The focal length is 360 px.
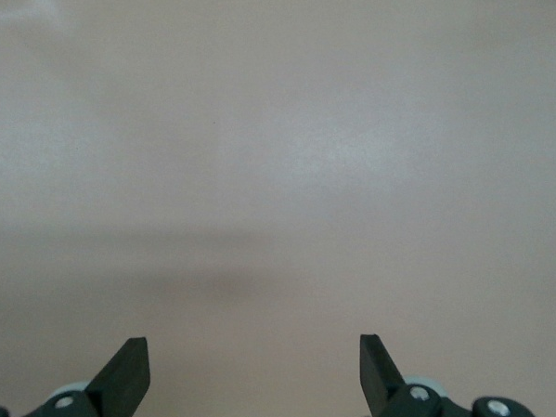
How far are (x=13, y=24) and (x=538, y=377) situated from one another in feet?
3.752

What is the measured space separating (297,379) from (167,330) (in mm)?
258

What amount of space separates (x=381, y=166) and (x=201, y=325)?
0.436m

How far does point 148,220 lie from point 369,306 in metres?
0.431

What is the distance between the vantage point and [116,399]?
12.1 centimetres

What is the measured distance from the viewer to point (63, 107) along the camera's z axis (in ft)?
2.094

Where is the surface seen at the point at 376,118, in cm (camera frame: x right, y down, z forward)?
(17.3, -15.9, 63.1)

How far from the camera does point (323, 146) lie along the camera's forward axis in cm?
63.6

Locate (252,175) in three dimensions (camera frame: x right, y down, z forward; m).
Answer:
(-0.044, -0.059, 0.641)

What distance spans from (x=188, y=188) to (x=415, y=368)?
53.1 centimetres

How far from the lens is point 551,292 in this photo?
0.646 m

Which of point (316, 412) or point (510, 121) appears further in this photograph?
point (316, 412)

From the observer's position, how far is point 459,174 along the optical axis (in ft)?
2.082

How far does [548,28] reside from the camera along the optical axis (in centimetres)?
61.4

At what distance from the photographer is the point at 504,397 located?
661 mm

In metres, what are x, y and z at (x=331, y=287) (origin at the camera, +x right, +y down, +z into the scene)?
(0.098, 0.143, 0.652)

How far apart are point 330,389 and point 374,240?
0.957 feet

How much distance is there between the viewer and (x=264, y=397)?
66.9 centimetres

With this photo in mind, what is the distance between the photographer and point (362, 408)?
0.667 m
